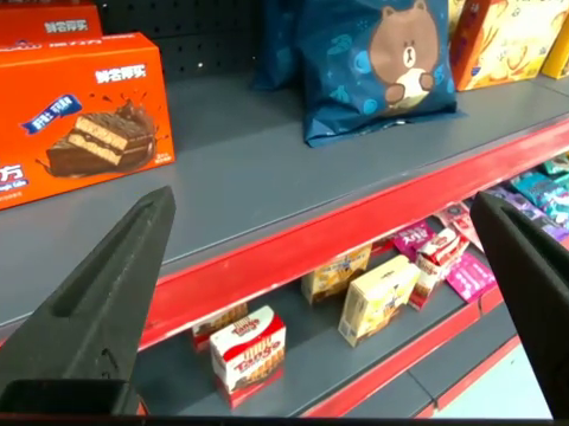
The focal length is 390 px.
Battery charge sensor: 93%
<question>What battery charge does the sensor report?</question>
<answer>93%</answer>
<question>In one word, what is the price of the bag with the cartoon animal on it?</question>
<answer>Unknown</answer>
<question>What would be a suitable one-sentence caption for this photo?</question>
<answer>A robot's gripper reaches toward store shelves stocked with packaged snacks.</answer>
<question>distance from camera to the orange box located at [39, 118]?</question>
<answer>28.5cm.</answer>
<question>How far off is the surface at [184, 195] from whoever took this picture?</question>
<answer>32.5cm.</answer>
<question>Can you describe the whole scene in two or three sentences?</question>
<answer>Dark grey shelves with red front edges hold colourful packaged goods, including boxes and bags. The upper shelf has an orange box and a blue bag with a cartoon bear, while smaller boxes and packets sit on the shelf below. Two black gripper fingers come in from the left and right sides.</answer>
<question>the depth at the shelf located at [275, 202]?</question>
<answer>31.9cm.</answer>
